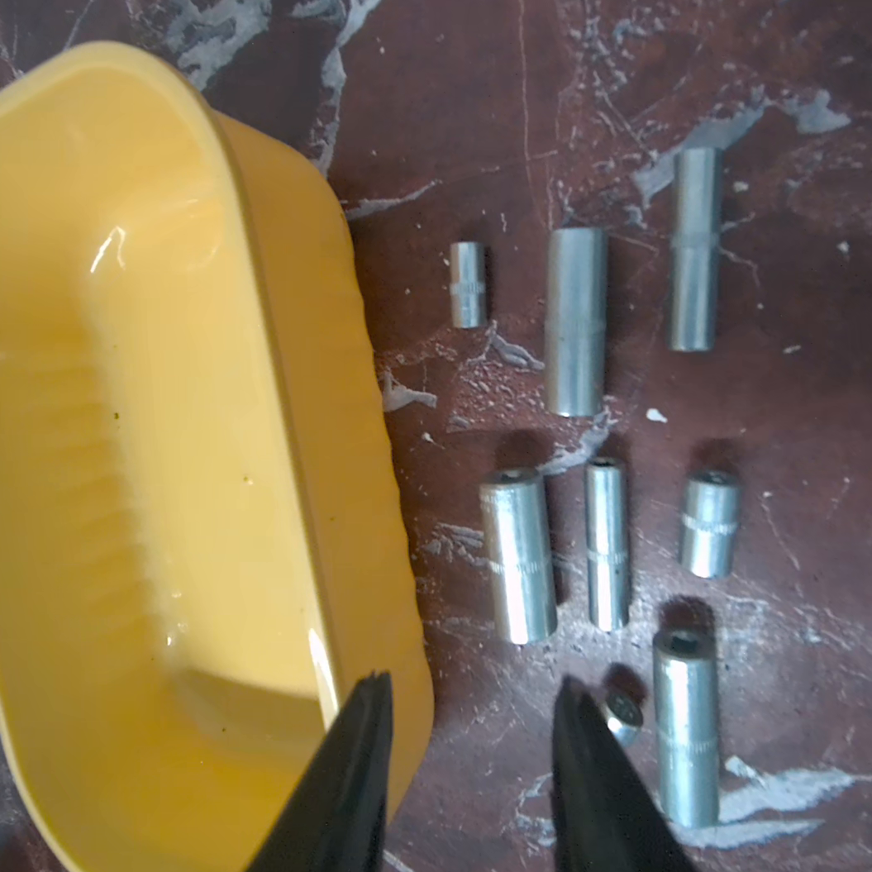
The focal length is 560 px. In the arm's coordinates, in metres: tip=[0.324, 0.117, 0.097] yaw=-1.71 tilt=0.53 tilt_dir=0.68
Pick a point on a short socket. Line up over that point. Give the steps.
Short socket: at (513, 488)
Where the gripper would land: (579, 532)
Offset right in the image ≈ -0.015 m
Offset up in the image ≈ 0.016 m
Image right, in the arm's axes = (cos(yaw), sin(yaw)) = (cos(-1.71), sin(-1.71)) = (-0.139, -0.990)
Image up, in the arm's axes = (-sin(yaw), cos(yaw)) = (0.990, -0.139)
Move = offset right × image right + offset up × image up = -0.015 × (-0.139, -0.990) + 0.016 × (0.990, -0.139) = (0.018, 0.013) m
Target = tip + move = (0.324, 0.117) + (0.018, 0.013) = (0.342, 0.130) m
Distance to move = √(0.018² + 0.013²) = 0.022 m
Lined up before moving (within 0.02 m)? 0.022 ≥ 0.02, so no
